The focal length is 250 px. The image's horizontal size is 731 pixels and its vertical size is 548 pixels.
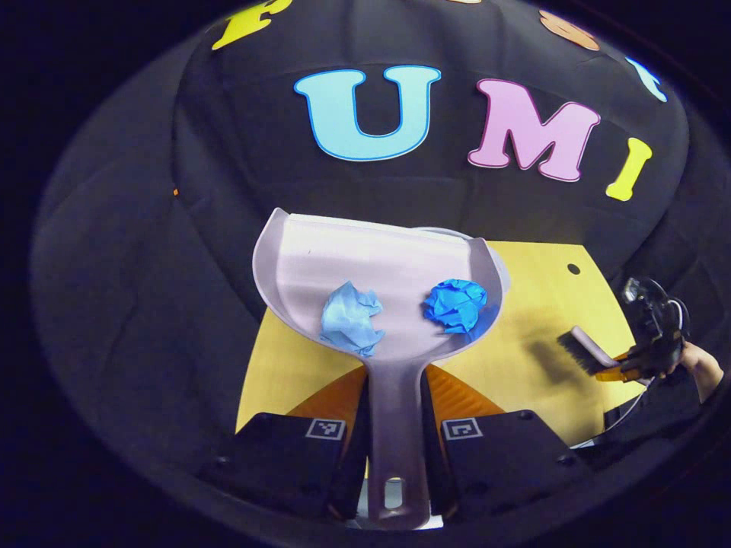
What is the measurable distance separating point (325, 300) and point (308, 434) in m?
0.104

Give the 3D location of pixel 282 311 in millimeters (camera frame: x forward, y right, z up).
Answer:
(141, -51, -26)

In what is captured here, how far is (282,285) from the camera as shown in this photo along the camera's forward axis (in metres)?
0.158

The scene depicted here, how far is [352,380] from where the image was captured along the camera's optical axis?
0.117 m

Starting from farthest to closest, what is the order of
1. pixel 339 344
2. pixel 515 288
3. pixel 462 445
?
pixel 515 288
pixel 339 344
pixel 462 445

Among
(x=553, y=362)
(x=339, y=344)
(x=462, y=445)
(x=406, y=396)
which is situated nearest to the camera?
(x=462, y=445)

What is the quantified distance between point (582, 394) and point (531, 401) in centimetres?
14.6

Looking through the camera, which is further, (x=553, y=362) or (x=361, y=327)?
(x=553, y=362)

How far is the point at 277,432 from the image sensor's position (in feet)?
0.208

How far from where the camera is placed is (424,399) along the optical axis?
95 mm

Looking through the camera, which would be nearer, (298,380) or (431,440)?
(431,440)

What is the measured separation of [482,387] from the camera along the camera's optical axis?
385 mm

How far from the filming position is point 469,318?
150 millimetres

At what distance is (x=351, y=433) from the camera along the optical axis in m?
0.070

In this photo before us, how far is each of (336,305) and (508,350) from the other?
0.447 meters

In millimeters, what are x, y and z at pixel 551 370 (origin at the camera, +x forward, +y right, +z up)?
(370, 393, -237)

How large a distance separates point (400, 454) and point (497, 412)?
4.7 centimetres

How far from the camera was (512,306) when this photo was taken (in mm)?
499

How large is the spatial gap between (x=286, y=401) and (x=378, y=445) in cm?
41.7

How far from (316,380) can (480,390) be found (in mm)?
326

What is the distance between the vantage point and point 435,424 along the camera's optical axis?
0.241 ft

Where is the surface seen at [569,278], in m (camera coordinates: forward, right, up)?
(0.526, 0.587, -0.011)

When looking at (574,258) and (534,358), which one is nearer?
(534,358)
